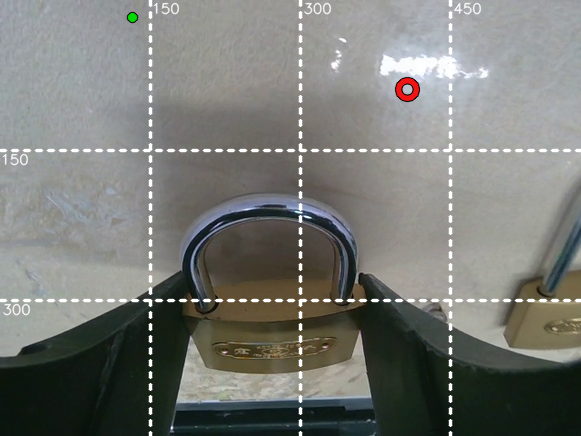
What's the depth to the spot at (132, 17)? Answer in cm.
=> ~8.8 cm
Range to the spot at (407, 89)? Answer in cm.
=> ~10.3 cm
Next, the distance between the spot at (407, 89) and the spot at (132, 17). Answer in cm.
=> ~7.6 cm
